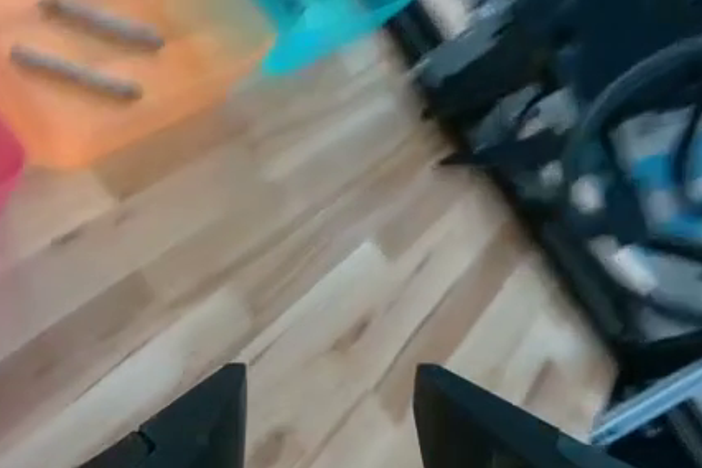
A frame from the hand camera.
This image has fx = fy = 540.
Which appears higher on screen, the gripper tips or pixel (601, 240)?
pixel (601, 240)
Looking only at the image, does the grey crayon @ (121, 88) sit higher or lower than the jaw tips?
higher
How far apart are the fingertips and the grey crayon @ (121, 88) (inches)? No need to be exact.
14 inches
